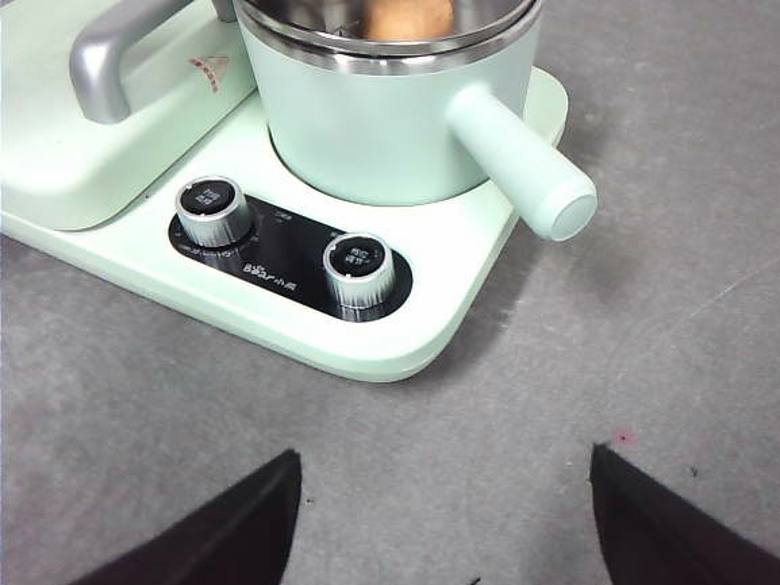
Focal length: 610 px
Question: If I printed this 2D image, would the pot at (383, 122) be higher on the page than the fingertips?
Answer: Yes

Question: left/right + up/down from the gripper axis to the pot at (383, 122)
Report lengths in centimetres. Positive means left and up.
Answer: (2.9, 5.6)

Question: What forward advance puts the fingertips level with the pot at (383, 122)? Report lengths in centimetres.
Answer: 20.1

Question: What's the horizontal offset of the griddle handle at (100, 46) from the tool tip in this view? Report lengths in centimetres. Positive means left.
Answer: 16.9

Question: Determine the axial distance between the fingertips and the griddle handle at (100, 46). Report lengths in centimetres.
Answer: 22.6

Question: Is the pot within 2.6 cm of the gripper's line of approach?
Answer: No

